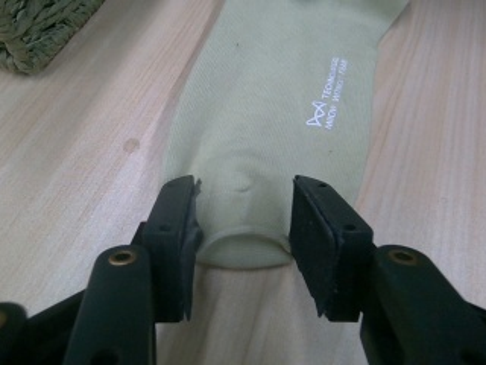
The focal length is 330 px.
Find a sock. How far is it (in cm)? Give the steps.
Pixel: (272, 119)
Edges: (180, 100), (366, 147)
Size in pixels = √((366 - 180)² + (147 - 100)²) = 192 px
Physical size ≈ 7.6 cm
Distance = focal length · physical size / size in pixels = 330 · 7.6 / 192 = 13.1 cm
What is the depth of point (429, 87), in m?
0.148
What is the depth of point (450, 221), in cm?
11.9
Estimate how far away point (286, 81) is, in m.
0.143
